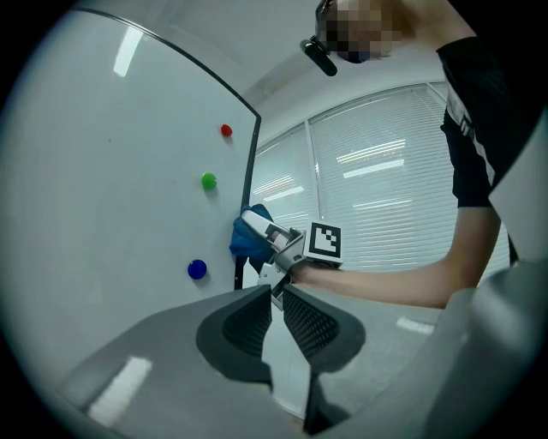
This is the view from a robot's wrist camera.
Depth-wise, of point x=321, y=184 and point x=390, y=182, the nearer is point x=390, y=182.
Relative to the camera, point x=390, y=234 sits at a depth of 19.7 inches.
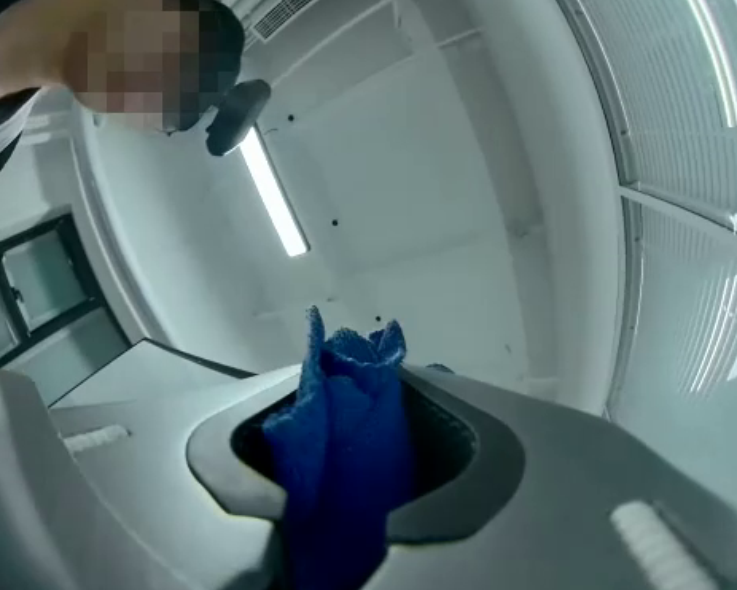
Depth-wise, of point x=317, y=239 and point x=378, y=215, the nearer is point x=378, y=215.
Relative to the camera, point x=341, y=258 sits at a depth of 88.3 inches.
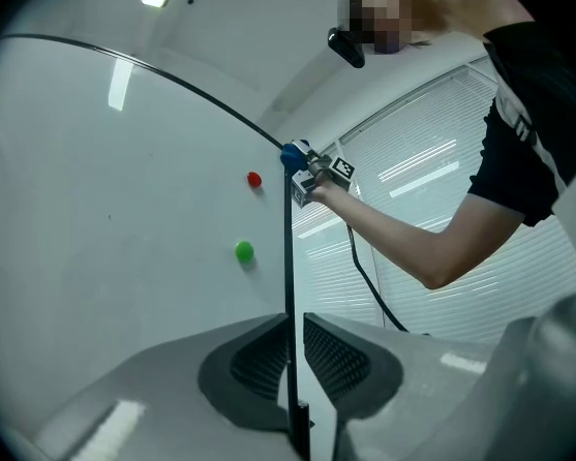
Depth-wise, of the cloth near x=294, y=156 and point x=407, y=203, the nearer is the cloth near x=294, y=156.
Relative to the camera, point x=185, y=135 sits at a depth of 8.3 inches.
